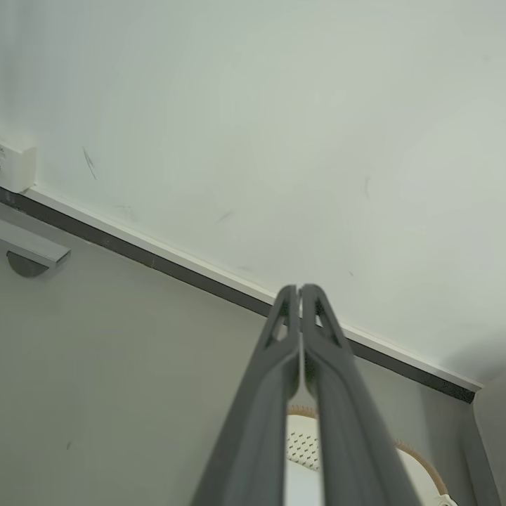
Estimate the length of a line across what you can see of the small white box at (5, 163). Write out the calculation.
True span ≈ 9.9 cm
Edges: (5, 133), (5, 188)
Apparent span = 188 − 133 = 55 px
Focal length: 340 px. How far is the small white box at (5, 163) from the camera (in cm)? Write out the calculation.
Depth = focal length × true span ÷ apparent span = 340 × 9.9 ÷ 55 = 61.2 cm
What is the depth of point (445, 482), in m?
0.665
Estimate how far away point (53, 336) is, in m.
0.543
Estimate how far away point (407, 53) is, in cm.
47.7
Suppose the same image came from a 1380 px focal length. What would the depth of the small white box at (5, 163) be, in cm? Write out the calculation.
Depth = focal length × true span ÷ apparent span = 1380 × 9.9 ÷ 55 = 248.4 cm
